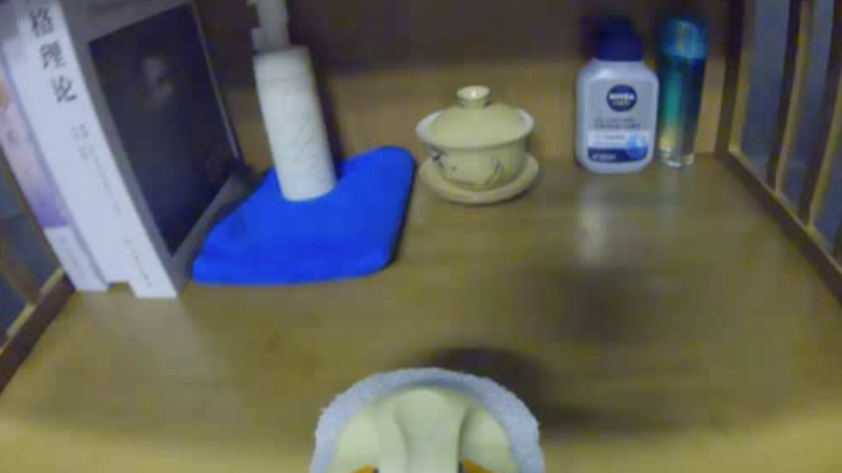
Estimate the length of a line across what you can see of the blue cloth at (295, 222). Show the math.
Actual span ~ 13.9 cm
Edges: (207, 235), (406, 207)
Apparent span = sqrt((406 - 207)**2 + (235 - 207)**2) = 201 px
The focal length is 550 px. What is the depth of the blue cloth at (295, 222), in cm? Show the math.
Distance from the camera = focal length * actual span / apparent span = 550 * 13.9 / 201 = 38.0 cm
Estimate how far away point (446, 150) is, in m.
0.37
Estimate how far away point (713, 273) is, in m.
0.30
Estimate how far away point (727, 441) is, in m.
0.20
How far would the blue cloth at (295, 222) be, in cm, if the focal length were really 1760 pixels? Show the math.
Distance from the camera = focal length * actual span / apparent span = 1760 * 13.9 / 201 = 121.7 cm
